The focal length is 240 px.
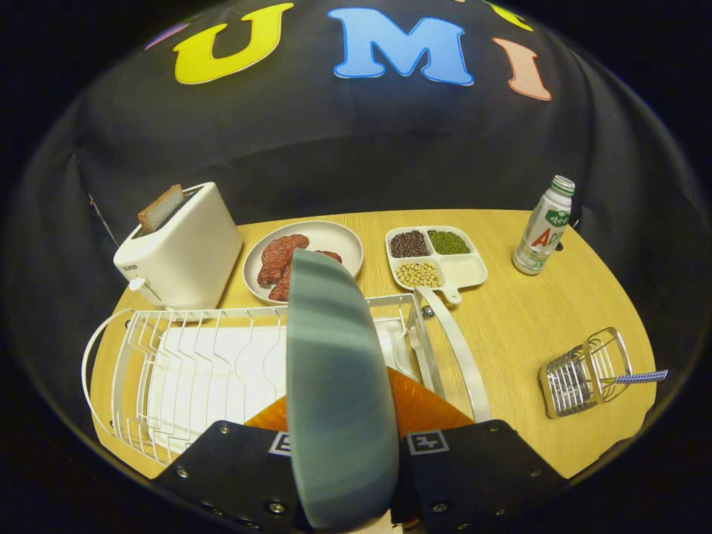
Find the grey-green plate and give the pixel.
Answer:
[337,386]

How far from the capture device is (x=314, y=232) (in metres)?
0.451

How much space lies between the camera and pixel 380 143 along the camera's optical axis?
0.510 meters

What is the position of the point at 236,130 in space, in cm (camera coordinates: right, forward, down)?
(-27.2, 41.7, -35.9)

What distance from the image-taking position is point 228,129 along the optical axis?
410mm

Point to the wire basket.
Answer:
[586,371]

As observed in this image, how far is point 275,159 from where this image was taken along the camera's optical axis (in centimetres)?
49.2

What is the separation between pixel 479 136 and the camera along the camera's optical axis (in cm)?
50.7

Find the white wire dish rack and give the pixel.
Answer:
(193, 371)

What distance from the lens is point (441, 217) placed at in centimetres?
49.5

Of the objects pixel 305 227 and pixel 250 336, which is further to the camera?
pixel 305 227

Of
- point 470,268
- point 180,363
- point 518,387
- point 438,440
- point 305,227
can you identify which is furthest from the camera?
point 305,227

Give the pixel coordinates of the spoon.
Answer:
(638, 377)

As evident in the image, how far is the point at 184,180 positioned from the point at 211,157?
0.103 metres

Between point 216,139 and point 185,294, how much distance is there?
0.421 metres

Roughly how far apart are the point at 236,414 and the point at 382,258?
34.5cm

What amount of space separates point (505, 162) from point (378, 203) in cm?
41.9

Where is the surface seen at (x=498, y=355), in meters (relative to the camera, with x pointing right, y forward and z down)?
(0.182, 0.252, 0.128)

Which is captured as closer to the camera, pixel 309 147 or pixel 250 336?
pixel 250 336

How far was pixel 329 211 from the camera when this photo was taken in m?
0.615

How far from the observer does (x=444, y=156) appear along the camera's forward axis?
1.795ft
